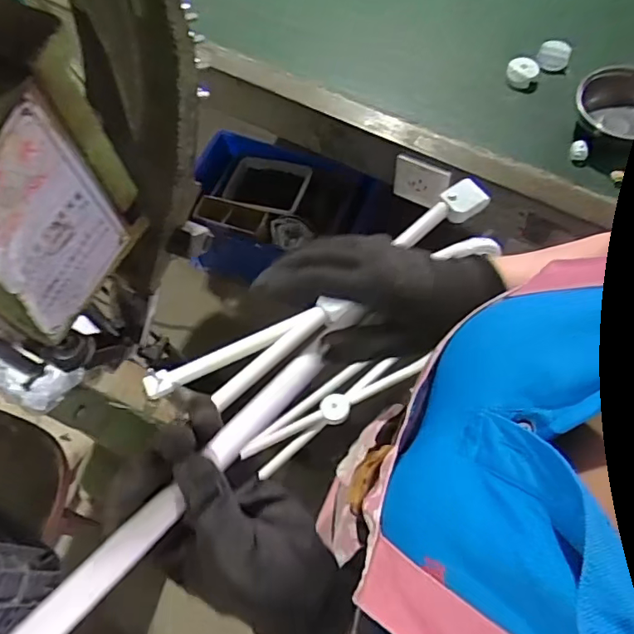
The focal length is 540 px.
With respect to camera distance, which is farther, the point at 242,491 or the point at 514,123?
the point at 514,123

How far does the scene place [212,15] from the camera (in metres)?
1.131

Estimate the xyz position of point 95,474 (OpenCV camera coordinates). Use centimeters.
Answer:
(-62.9, 44.7, 153.9)

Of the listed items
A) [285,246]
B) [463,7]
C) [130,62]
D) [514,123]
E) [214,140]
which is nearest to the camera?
[130,62]

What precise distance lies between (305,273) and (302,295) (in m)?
1.518

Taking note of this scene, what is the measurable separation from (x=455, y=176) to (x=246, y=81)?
39.9cm

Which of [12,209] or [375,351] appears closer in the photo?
[12,209]

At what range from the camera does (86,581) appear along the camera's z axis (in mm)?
255

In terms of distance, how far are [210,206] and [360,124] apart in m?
0.851

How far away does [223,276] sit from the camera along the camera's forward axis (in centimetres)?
180.3

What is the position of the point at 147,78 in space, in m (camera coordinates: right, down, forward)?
(-0.093, -0.131, 0.297)

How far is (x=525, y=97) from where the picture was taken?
0.831m

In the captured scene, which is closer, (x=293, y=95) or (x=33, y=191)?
(x=33, y=191)

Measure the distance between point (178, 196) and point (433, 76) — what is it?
3.192 feet

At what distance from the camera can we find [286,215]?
1563 millimetres

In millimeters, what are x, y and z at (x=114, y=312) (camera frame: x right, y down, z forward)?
(-158, -4, 422)

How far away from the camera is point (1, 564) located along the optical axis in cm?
66.8

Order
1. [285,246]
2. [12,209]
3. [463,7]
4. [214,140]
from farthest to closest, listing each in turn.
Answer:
1. [214,140]
2. [285,246]
3. [463,7]
4. [12,209]

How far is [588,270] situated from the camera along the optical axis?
0.305 meters

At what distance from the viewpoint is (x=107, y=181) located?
0.911 ft

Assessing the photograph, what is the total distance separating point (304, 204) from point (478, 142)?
807 millimetres

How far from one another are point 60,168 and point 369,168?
2.255 feet

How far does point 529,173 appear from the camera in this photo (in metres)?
0.779
